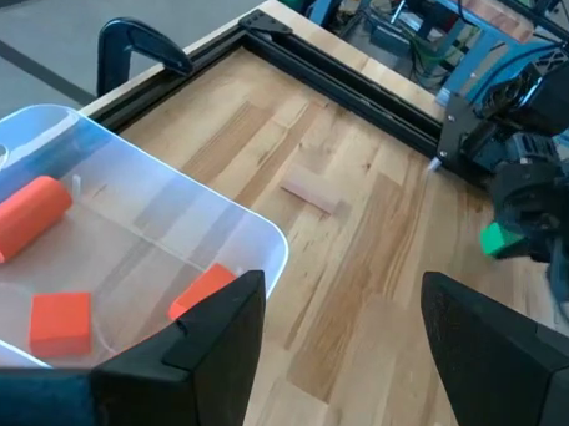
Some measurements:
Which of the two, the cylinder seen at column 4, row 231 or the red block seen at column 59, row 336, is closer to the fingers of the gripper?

red block

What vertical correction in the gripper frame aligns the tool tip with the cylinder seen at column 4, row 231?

down 3.8 cm

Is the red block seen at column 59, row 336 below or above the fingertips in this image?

below

